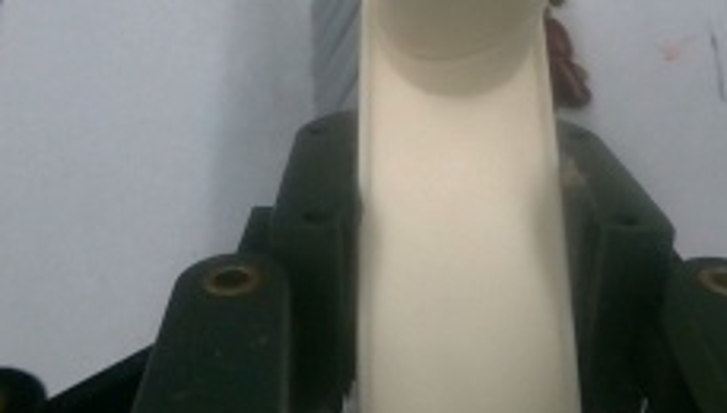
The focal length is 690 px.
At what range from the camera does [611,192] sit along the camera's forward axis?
84 mm

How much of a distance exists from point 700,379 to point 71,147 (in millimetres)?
170

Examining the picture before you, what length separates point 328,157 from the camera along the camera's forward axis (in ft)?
0.31

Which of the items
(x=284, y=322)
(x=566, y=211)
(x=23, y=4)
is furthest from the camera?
(x=23, y=4)

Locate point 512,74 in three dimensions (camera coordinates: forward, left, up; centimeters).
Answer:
(9.8, -2.2, 1.9)

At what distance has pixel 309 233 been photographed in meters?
0.08

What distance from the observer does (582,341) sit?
0.08m

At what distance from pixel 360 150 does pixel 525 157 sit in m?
0.02

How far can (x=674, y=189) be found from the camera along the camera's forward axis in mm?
174

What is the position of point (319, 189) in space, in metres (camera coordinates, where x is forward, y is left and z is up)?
(0.088, 0.006, 0.002)

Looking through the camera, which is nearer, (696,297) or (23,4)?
(696,297)

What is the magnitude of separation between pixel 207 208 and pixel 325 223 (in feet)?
0.35

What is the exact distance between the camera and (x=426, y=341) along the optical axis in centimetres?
8.3

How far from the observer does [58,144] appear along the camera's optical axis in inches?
7.47

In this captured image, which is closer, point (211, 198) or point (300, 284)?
point (300, 284)

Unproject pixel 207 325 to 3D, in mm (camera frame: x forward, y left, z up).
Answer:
(67, 15, -11)

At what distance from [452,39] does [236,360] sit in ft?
0.17

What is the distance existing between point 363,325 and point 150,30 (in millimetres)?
147

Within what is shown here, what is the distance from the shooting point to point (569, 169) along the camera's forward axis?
9.1 centimetres

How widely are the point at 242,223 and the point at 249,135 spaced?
25mm

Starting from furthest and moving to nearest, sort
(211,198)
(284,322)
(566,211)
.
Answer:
(211,198) → (566,211) → (284,322)

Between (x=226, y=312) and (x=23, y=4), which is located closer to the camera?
(x=226, y=312)

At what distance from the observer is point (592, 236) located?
3.14 inches
